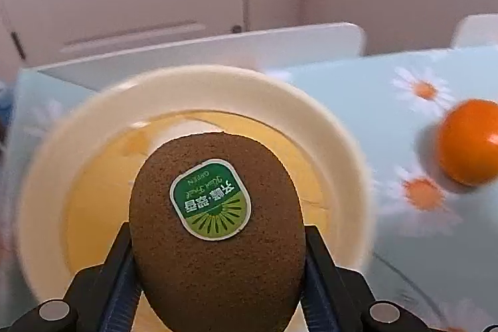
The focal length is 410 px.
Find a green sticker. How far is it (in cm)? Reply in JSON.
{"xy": [210, 198], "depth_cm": 9.5}
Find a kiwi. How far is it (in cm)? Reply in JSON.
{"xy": [225, 294], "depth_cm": 8.8}
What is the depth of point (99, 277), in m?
0.089
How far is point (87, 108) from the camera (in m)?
0.260
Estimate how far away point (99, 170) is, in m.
0.258
